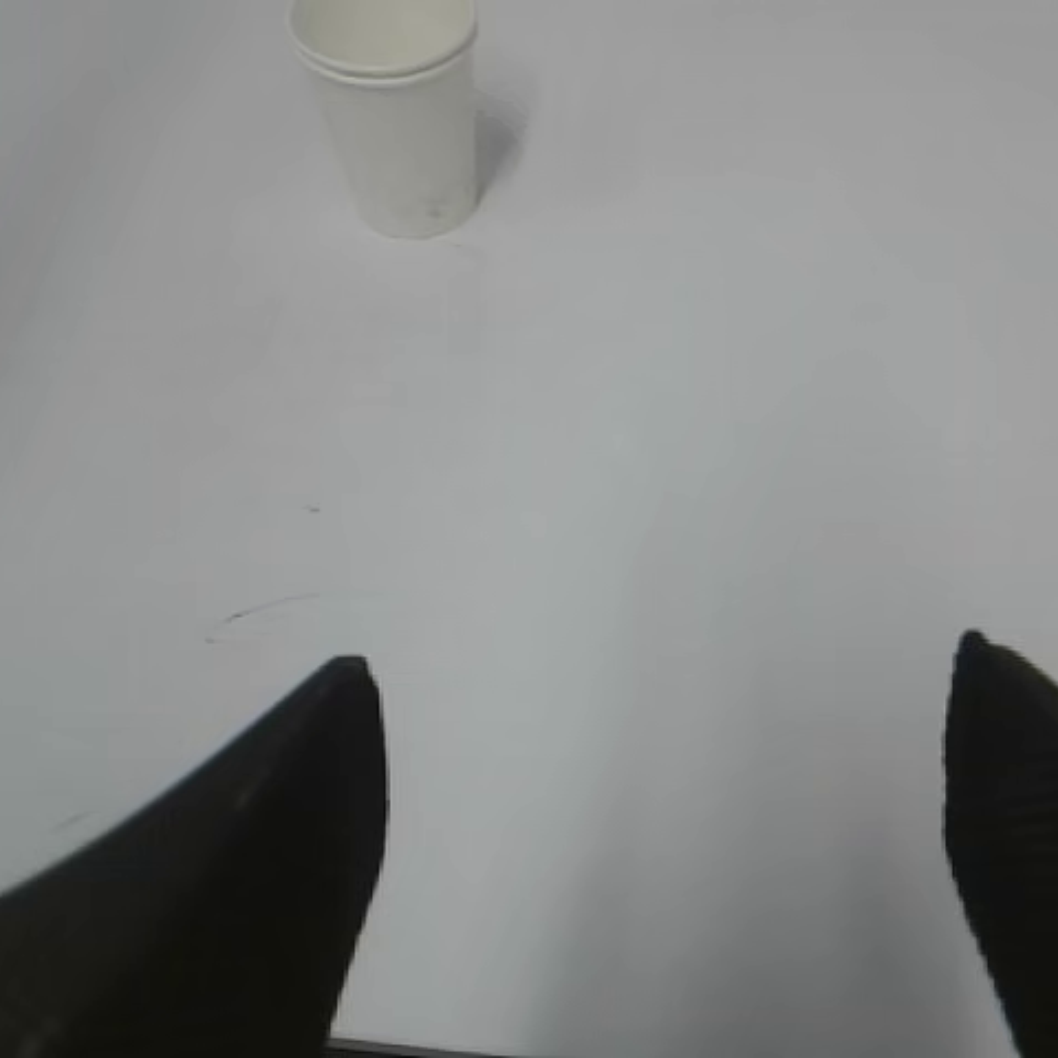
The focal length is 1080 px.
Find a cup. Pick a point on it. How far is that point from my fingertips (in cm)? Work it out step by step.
Where the fingertips would meet: pixel (666, 715), depth ≈ 12.1 cm
Cup: pixel (411, 159), depth ≈ 43.5 cm
Ahead = object depth − fingertip depth = 43.5 − 12.1 = 31.4 cm
Right of the fingertips ≈ -10.5 cm
Down from the fingertips ≈ -15.7 cm
Straight-line distance = √(ahead² + right² + down²) = √(31.4² + (-10.5)² + (-15.7)²) = 36.6 cm
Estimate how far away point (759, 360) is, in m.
0.439
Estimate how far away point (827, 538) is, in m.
0.388
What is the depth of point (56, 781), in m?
0.328
